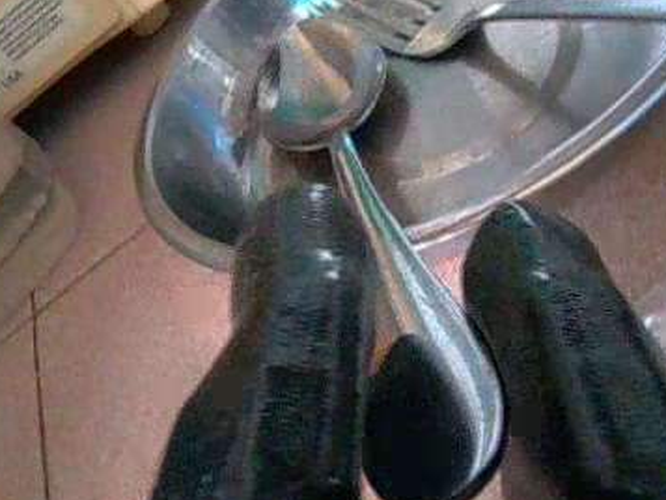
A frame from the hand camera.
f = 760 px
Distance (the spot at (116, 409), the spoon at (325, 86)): 10.3 centimeters
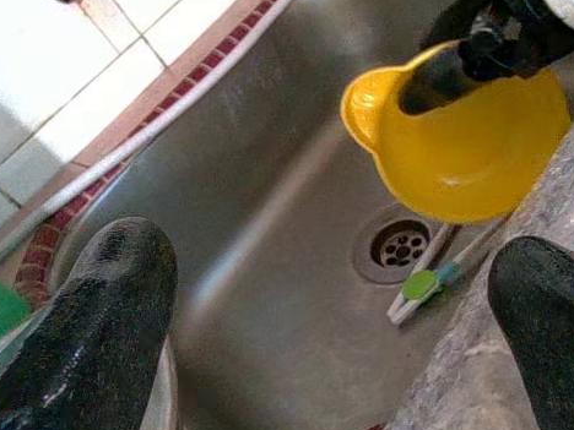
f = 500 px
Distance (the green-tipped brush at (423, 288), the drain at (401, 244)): 6.7 centimeters
